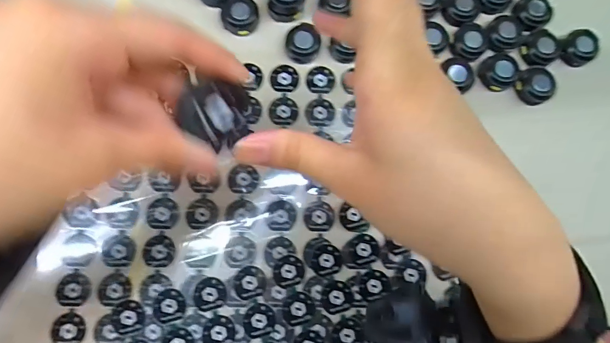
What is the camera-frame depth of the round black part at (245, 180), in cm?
27.8
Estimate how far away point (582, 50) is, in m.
0.304
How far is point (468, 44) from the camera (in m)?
0.298
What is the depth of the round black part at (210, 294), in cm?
26.2
